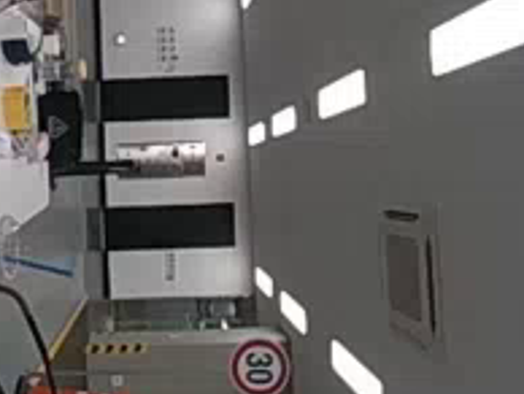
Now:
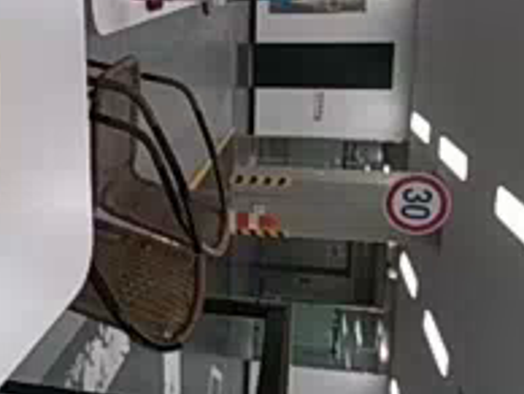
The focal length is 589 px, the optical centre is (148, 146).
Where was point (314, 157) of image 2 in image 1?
[171, 317]
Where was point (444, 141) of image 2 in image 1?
[284, 296]
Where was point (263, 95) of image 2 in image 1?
[116, 258]
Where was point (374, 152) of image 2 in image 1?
[226, 307]
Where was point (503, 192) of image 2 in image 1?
[336, 346]
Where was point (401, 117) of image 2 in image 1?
[246, 273]
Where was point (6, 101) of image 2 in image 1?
out of view
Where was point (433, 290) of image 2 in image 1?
out of view
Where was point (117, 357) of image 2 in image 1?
out of view
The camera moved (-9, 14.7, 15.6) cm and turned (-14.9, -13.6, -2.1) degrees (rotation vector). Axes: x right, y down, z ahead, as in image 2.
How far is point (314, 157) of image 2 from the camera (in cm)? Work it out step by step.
Match in image 1: (171, 317)
Lens distortion: small
Without the rotation = (171, 317) rotated by (14.9, 13.6, 2.1) degrees = (308, 165)
Parallax in y = 165 - 157 = 8 px, too small to triangulate
Depth ≈ 967.7 cm
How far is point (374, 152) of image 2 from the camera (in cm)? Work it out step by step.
Match in image 1: (226, 307)
Lens distortion: small
Without the rotation = (226, 307) rotated by (14.9, 13.6, 2.1) degrees = (367, 160)
Parallax in y = 160 - 152 = 8 px, too small to triangulate
Depth ≈ 938.7 cm
